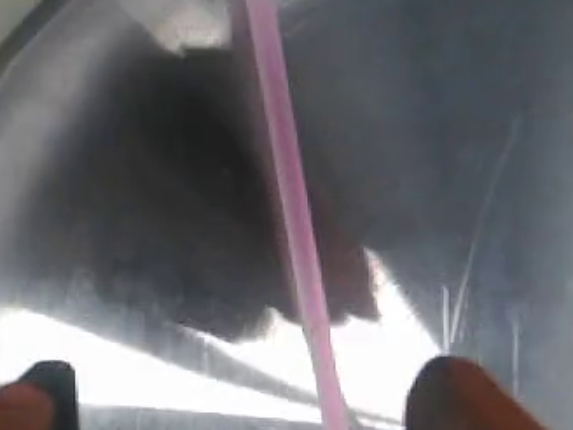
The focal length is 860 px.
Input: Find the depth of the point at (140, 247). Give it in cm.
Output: 16.5
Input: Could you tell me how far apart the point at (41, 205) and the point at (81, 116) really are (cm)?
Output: 1.8
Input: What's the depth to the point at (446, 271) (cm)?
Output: 17.5
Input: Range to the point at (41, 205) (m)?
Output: 0.158
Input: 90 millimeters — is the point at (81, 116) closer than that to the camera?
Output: No
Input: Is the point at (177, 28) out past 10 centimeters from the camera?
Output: Yes
